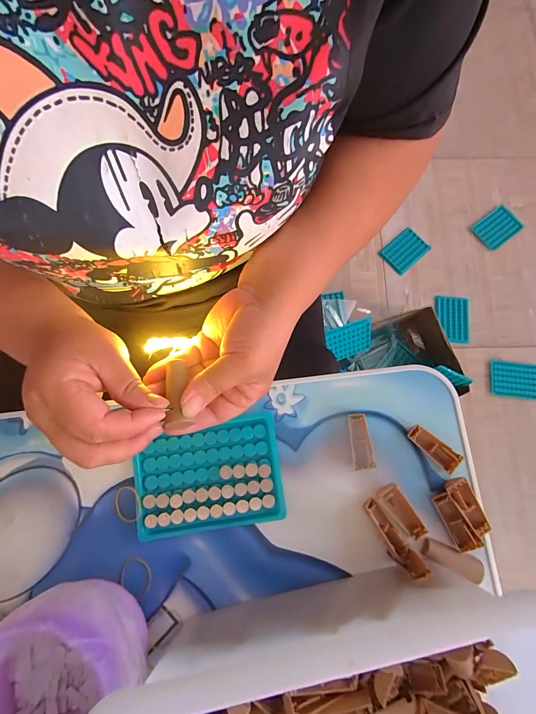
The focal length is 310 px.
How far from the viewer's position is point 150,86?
16.1 centimetres

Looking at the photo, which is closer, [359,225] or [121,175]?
[121,175]

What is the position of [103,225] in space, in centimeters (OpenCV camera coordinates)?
(-10.0, -8.0, 19.1)

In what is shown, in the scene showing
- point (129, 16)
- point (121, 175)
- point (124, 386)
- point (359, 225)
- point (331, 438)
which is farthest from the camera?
point (331, 438)

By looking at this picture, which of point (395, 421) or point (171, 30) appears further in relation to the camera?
point (395, 421)

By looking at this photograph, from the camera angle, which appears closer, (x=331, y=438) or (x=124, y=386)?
(x=124, y=386)

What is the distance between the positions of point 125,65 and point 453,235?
3.320 feet

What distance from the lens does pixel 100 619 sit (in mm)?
211

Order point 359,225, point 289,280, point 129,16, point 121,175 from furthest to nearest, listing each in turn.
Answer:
point 359,225 > point 289,280 > point 121,175 > point 129,16

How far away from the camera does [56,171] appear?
0.557 ft

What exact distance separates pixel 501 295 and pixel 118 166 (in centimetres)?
102.7

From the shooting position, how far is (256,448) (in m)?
0.293

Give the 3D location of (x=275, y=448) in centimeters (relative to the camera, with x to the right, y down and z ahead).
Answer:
(0.7, 8.4, 29.1)

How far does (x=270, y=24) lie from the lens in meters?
0.143

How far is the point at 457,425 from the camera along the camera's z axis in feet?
0.993

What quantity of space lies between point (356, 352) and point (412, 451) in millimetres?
491

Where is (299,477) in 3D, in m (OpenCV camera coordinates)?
(0.030, 0.114, 0.295)

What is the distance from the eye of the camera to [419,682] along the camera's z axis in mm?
239

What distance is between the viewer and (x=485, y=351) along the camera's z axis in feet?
2.867

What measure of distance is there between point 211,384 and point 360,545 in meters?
0.204

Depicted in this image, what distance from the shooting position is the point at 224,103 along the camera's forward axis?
0.163 metres

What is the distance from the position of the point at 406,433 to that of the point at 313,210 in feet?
0.715

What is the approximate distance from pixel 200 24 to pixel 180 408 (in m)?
0.207
